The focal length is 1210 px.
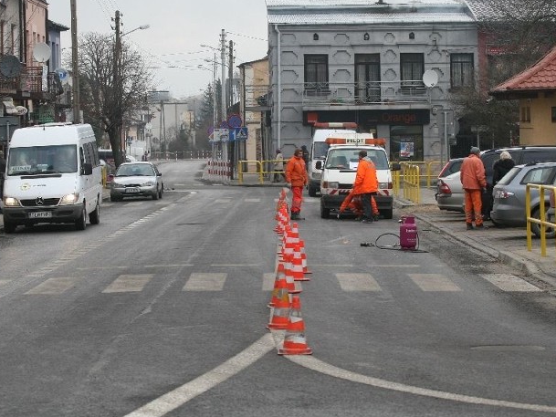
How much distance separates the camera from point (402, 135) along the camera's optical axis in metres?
61.0

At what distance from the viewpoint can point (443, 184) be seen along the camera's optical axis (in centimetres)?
2962

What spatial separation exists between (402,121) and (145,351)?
5119 centimetres

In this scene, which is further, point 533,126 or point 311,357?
point 533,126

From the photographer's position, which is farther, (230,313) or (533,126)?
(533,126)

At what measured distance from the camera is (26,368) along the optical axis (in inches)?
378

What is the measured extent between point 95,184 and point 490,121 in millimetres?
24681

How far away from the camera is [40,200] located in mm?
26986

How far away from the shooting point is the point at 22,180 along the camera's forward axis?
27.5 metres

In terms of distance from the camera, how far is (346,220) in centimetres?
2966

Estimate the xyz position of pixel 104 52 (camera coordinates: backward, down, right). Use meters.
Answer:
(-74.19, -9.55, -10.61)

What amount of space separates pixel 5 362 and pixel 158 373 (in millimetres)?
1482

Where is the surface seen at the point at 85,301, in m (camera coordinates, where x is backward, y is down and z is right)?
(-14.23, 1.09, -2.26)

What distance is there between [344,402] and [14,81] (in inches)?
1460

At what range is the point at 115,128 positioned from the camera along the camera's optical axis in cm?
6919

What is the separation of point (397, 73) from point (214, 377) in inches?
2089

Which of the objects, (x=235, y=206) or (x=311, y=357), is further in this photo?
(x=235, y=206)

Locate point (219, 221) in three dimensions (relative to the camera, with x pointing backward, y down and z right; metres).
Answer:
(-29.38, 0.31, -1.42)

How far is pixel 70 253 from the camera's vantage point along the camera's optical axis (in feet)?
70.1

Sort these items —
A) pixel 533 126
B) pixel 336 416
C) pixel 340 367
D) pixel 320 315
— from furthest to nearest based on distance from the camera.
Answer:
pixel 533 126
pixel 320 315
pixel 340 367
pixel 336 416

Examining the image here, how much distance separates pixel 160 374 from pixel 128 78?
62.4 m

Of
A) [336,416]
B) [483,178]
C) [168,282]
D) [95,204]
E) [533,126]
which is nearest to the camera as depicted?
[336,416]

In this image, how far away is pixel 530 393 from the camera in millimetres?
8469
